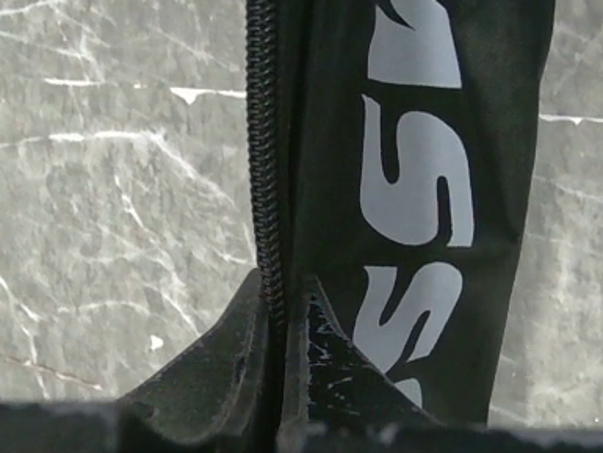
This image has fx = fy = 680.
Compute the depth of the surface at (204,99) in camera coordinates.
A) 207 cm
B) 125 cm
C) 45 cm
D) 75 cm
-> C) 45 cm
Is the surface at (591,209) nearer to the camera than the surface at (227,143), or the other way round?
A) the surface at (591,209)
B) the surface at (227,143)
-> A) the surface at (591,209)
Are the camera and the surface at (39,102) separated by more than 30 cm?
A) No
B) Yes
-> B) Yes
